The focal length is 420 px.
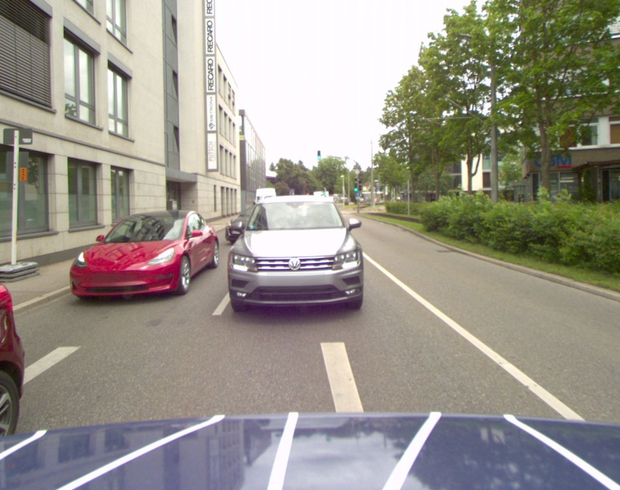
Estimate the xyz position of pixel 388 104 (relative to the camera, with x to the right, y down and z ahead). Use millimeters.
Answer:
(7859, -14171, 41293)

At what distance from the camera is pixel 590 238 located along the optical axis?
26.9 ft

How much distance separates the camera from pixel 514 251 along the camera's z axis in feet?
35.5

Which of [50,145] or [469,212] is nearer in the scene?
[50,145]

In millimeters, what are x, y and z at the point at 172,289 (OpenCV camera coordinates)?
(-2212, 686, 6736)

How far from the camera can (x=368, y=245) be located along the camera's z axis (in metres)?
15.4

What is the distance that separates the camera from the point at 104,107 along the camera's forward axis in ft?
42.7

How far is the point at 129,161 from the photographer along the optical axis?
49.9ft

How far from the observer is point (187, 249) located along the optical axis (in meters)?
7.78

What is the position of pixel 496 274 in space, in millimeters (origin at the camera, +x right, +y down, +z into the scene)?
(4177, 623, 9735)

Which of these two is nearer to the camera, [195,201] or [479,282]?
[479,282]

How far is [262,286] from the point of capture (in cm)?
523

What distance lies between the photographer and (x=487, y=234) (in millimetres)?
12581

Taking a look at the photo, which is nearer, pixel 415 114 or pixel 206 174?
pixel 206 174

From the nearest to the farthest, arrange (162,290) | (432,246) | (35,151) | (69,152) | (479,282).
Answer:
(162,290) → (479,282) → (35,151) → (69,152) → (432,246)

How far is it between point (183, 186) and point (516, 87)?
19637 millimetres

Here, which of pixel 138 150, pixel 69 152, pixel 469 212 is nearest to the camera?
pixel 69 152

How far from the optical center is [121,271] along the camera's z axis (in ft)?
21.2

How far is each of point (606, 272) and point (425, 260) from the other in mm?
4527

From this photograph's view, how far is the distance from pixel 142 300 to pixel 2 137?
4880mm

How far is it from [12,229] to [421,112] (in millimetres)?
32034

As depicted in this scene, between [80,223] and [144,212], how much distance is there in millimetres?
4725

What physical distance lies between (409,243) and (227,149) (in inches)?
995
